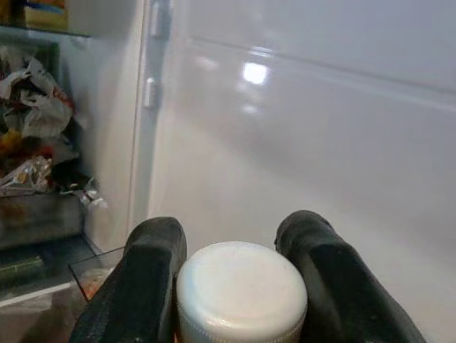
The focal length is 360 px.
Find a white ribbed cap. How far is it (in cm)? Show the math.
Position in the image: (242, 295)
Edge pixels: (178, 311), (305, 311)
Apparent span = 305 − 178 = 127 px
Real span ≈ 2.4 cm
Depth = focal length × real span / apparent span = 360 × 2.4 / 127 = 6.8 cm
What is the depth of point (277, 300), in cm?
6.8
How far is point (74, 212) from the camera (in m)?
0.699
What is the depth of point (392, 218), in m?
0.230
